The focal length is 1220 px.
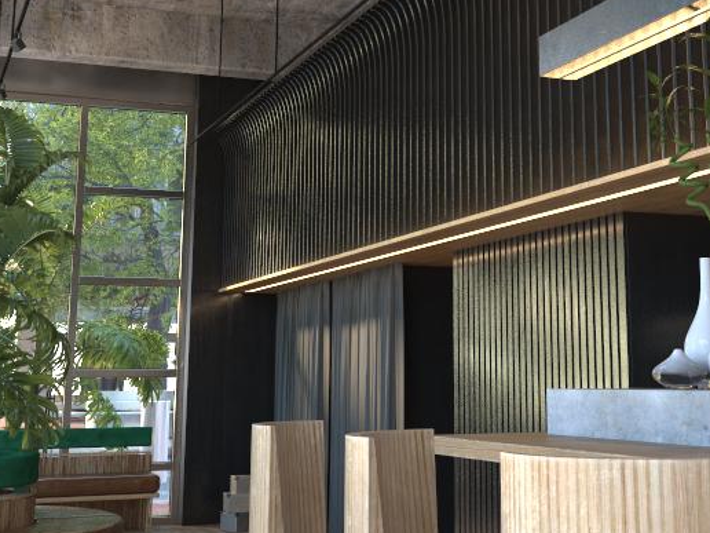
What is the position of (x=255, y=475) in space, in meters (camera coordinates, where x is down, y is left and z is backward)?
(0.56, 0.27, -3.46)

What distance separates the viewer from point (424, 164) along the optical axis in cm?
694

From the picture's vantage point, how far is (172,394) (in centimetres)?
1148

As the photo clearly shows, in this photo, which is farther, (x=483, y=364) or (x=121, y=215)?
(x=121, y=215)

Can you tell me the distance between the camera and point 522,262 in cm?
687

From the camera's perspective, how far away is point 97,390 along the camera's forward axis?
1126 centimetres

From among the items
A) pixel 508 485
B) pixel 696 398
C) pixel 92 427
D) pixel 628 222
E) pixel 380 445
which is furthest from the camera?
pixel 92 427

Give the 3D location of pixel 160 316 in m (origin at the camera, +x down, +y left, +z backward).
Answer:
(0.43, 1.77, -11.49)

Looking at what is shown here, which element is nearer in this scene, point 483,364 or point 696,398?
point 696,398

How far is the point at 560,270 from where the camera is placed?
6.45 meters

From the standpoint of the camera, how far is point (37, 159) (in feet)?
25.3

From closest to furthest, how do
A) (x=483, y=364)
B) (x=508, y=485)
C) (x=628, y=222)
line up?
1. (x=508, y=485)
2. (x=628, y=222)
3. (x=483, y=364)

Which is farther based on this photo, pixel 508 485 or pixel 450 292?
pixel 450 292

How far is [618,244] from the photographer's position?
5.90 meters

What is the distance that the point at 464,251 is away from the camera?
7621 millimetres

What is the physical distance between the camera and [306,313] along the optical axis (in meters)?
10.5

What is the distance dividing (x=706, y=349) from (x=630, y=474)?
190 cm

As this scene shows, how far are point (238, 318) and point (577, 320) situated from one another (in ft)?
18.6

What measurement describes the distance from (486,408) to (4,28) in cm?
560

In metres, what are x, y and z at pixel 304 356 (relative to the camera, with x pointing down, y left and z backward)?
(0.74, 0.41, -10.48)

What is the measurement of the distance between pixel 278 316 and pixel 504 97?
5710 mm

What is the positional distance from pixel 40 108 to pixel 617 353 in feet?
23.0

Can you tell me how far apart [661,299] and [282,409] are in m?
5.67
